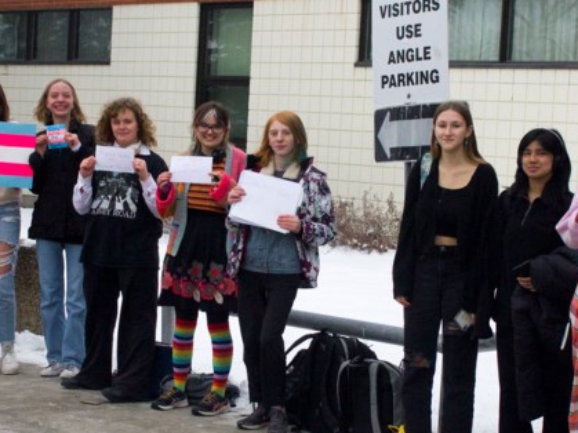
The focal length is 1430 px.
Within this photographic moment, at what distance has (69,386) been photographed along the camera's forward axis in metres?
9.31

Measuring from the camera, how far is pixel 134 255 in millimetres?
8992

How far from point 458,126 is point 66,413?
9.85 ft

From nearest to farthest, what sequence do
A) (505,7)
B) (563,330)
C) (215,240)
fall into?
(563,330)
(215,240)
(505,7)

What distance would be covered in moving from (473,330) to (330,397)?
1.16 meters

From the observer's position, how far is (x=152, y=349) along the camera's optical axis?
358 inches

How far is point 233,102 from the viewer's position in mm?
22703

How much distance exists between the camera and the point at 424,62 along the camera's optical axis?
8314 millimetres

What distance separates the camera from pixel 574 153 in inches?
713

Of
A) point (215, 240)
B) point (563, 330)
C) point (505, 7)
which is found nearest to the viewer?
point (563, 330)

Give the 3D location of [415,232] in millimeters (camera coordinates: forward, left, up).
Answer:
(7593, -674, -85)

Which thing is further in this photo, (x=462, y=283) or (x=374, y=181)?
(x=374, y=181)

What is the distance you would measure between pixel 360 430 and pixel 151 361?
1.72m

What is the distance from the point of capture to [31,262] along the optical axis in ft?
36.5

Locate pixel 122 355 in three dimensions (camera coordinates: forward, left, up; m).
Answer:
(9.08, 1.07, -0.89)

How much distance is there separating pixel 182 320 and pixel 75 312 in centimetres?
119

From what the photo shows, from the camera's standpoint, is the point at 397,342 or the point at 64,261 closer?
the point at 397,342

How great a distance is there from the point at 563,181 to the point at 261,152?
6.46 feet

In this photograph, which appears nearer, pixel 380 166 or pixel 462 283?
pixel 462 283

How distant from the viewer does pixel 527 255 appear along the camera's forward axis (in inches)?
282

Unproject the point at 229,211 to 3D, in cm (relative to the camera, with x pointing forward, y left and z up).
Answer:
(834, 35, 3)

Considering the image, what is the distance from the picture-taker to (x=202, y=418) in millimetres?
8679

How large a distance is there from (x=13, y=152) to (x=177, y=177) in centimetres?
151
